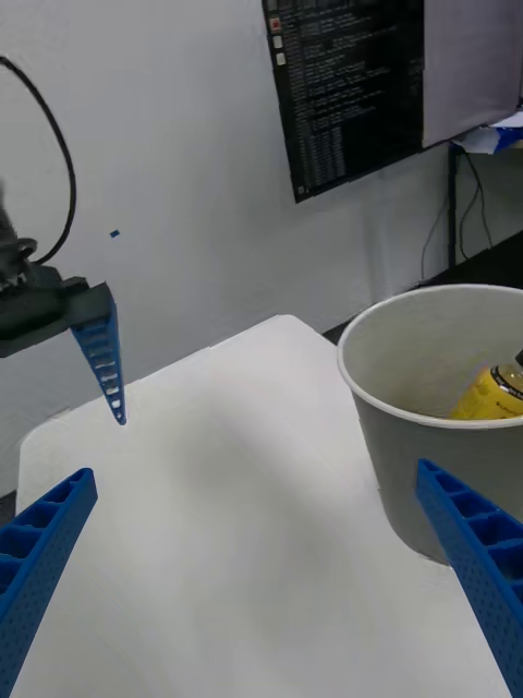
Estimate how far from the lens pixel (255, 172) is. (in m) Pixel (255, 172) is at a depth of 1.66 m.
How far does the camera sit from pixel (308, 604)? (in m) The camera is separated from pixel (308, 604) by 0.44 m.
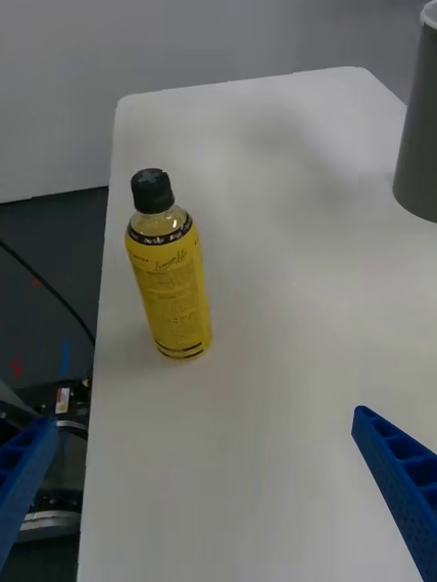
Estimate how far from the lens pixel (320, 503) is. (in m) Pixel (320, 503) is at a depth of 0.32 m.
How far does the camera sit from pixel (219, 173)? (in m) The camera is separated from pixel (219, 173) by 0.69 m.
